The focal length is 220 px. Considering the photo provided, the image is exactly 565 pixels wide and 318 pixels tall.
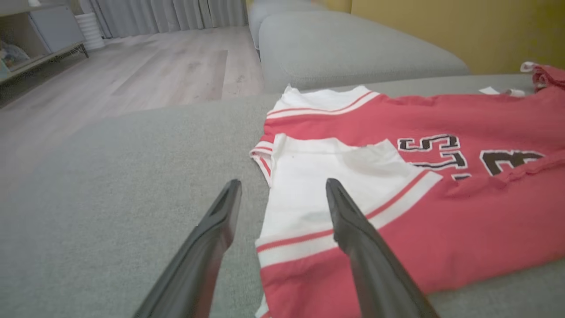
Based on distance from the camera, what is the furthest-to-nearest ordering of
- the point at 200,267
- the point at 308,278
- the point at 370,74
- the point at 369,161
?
the point at 370,74
the point at 369,161
the point at 308,278
the point at 200,267

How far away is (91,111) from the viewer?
1.178 metres

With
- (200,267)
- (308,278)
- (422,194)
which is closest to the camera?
(200,267)

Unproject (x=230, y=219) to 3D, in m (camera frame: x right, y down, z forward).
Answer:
(-0.020, 0.020, 0.085)

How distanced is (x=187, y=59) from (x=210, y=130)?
1946 millimetres

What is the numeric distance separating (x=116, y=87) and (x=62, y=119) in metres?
0.430

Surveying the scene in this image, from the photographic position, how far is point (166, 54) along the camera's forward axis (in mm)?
2028

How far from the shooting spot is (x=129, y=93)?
1.339 m

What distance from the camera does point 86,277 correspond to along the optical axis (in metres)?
0.145

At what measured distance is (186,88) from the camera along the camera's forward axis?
136.6 centimetres

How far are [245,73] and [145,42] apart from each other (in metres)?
1.841

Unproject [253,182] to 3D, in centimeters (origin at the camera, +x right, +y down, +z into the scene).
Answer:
(-2.7, 1.3, 20.1)

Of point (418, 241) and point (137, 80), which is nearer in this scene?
point (418, 241)

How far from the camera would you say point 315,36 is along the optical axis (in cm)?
71.5

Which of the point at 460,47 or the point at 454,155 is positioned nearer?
the point at 454,155

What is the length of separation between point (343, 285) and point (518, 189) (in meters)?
0.178

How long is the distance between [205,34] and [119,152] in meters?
3.049

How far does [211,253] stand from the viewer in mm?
71

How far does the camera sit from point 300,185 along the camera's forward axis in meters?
0.185

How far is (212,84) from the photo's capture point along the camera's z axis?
1.398 metres

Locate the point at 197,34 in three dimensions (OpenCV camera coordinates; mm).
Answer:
(-1062, -1676, 2662)

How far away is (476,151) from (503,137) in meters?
0.047
